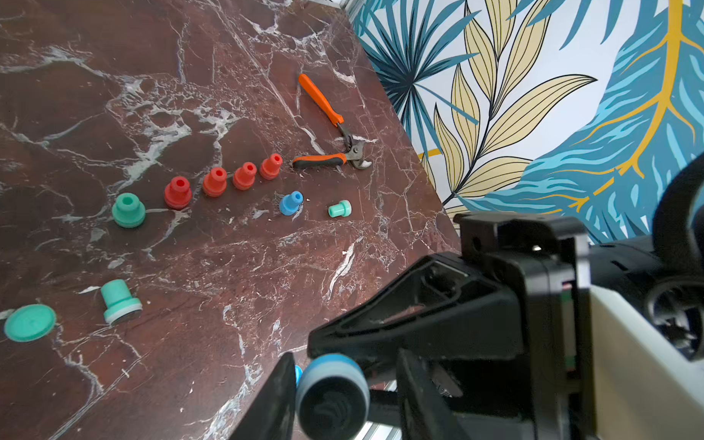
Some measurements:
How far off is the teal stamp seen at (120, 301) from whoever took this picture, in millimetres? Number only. 228
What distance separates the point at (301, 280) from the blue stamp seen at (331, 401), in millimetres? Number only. 288
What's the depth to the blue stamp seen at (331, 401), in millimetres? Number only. 88
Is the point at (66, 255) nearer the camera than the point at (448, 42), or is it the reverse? point at (66, 255)
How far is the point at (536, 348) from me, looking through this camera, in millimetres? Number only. 93
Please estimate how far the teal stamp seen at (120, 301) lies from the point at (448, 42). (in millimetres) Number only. 729
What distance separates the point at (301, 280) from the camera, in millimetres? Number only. 367
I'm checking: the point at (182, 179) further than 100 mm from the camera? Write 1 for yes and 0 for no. 1
